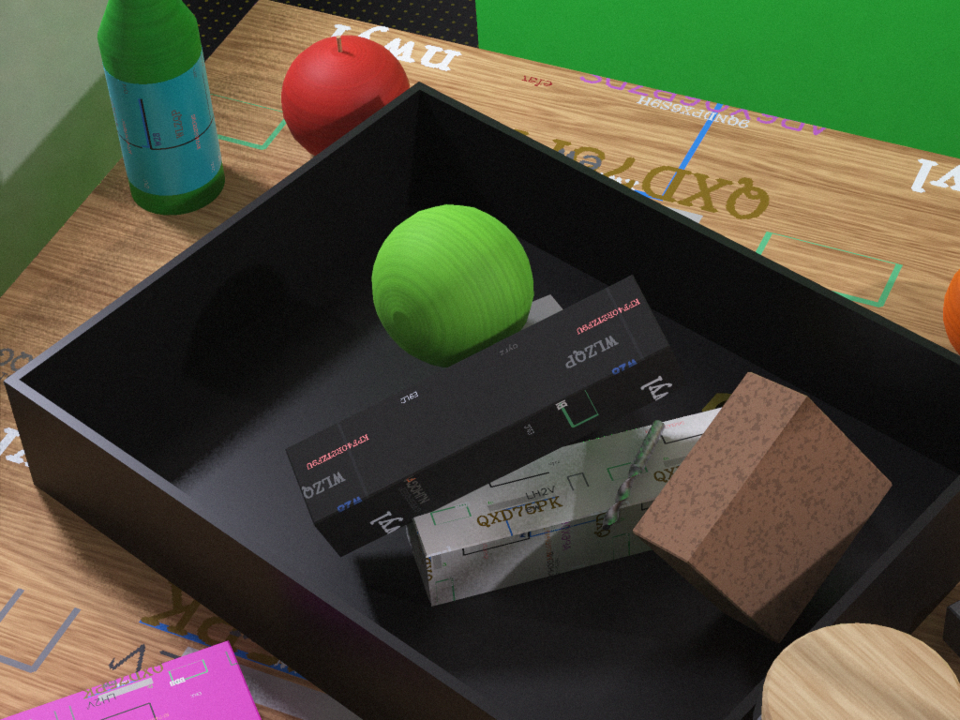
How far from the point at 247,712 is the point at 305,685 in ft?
0.169

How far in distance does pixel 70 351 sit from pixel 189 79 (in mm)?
199

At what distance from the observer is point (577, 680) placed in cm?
103.9

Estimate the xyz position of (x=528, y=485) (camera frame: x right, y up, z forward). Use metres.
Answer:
(0.023, -0.060, 1.077)

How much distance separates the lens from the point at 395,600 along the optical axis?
1.079 m

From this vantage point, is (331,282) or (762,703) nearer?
(762,703)

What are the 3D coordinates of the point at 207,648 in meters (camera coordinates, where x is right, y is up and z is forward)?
(-0.125, -0.132, 1.030)

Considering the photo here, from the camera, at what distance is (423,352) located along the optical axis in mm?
1091

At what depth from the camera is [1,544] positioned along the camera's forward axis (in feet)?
3.686

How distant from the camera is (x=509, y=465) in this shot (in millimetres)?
1061

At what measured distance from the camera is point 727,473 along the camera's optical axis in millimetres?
1001

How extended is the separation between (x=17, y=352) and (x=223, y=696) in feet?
0.974

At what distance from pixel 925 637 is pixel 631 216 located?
0.275m

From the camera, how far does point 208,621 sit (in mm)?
1080

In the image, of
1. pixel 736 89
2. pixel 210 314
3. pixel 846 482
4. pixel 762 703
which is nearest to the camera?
pixel 762 703

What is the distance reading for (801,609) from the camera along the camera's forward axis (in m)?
1.030

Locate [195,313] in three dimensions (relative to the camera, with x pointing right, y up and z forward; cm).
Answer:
(-15.0, 2.4, 118.2)

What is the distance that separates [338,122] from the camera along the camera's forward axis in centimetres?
127.5

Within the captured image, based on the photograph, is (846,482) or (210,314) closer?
(846,482)

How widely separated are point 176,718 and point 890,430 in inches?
15.21

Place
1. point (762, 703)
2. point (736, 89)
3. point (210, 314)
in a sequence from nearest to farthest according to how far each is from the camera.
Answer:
point (762, 703)
point (210, 314)
point (736, 89)

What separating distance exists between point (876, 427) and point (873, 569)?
169 millimetres
